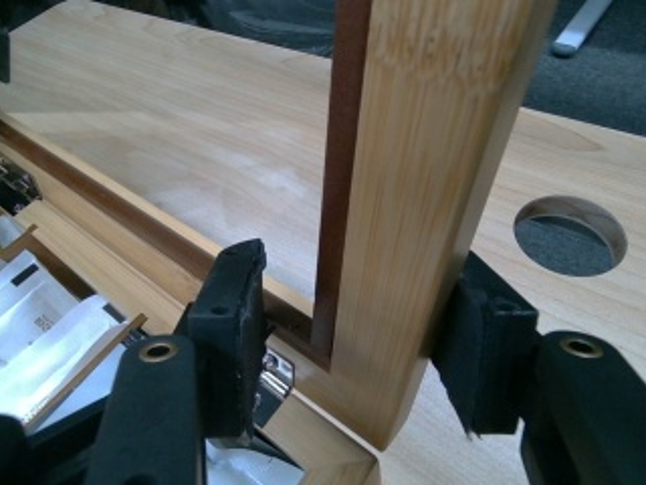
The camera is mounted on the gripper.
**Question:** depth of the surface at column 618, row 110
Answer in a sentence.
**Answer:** From the lens, the surface at column 618, row 110 is about 1194 mm away.

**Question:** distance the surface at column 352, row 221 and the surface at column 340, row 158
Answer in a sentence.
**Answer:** Between the surface at column 352, row 221 and the surface at column 340, row 158, the distance is 10 mm.

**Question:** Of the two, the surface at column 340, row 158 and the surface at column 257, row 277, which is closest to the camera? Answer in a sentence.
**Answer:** In this photo, of the surface at column 340, row 158 and the surface at column 257, row 277, the one closer to the camera is the surface at column 340, row 158.

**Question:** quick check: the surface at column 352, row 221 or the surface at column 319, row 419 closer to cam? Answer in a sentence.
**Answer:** Of the surface at column 319, row 419 and the surface at column 352, row 221, the one nearer the lens is the surface at column 352, row 221.

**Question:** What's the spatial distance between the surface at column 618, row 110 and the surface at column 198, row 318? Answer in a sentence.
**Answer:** As the crow flies, the surface at column 618, row 110 to the surface at column 198, row 318 is 1430 mm.

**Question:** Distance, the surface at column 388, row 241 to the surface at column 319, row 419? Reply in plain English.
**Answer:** Straight-line distance, the surface at column 388, row 241 to the surface at column 319, row 419: 64 mm.

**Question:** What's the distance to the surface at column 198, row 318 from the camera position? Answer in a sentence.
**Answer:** Relative to the camera, the surface at column 198, row 318 sits at a depth of 70 mm.

